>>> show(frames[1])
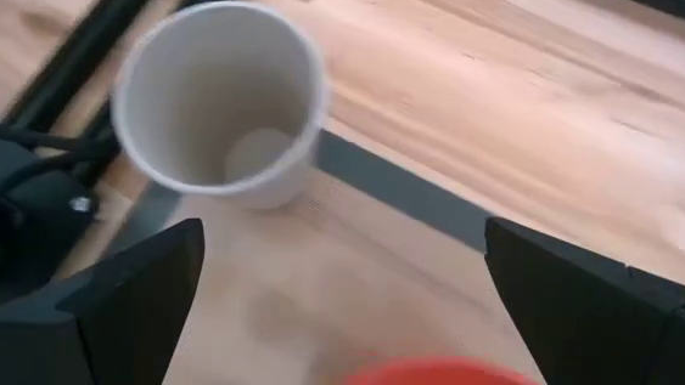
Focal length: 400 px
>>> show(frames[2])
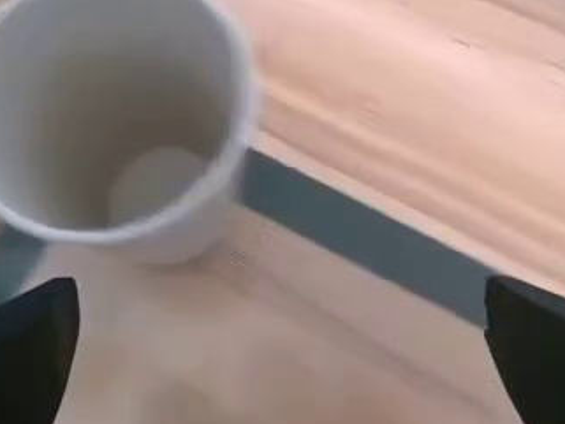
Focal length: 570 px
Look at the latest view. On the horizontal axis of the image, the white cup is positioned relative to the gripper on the left.
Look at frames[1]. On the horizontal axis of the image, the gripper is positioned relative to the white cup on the right.
